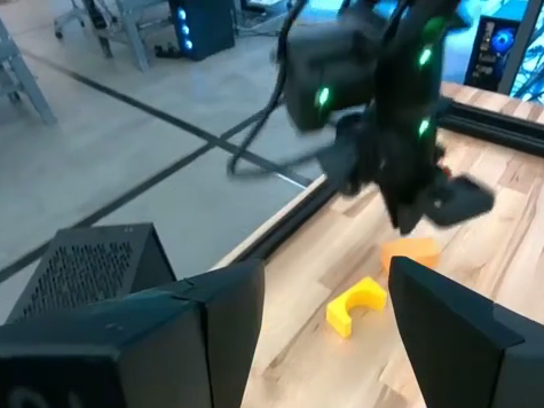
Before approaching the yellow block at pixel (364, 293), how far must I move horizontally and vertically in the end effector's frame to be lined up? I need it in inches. It's 2.7 inches right and 6.7 inches down.
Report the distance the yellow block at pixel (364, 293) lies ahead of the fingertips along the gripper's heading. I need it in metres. 0.255 metres or so.
